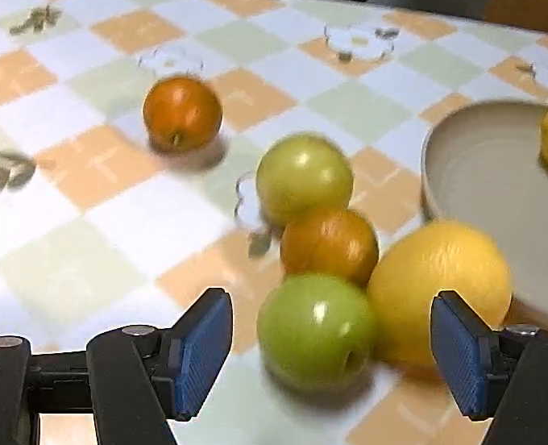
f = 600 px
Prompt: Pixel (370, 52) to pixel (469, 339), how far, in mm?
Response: 372 millimeters

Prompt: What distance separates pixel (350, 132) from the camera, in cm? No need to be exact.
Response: 37 centimeters

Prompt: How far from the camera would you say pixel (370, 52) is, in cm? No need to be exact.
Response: 45 centimeters

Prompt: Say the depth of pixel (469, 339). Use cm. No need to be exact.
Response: 11 centimeters

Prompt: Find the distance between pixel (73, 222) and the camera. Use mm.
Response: 287 millimeters

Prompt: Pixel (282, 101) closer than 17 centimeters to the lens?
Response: no

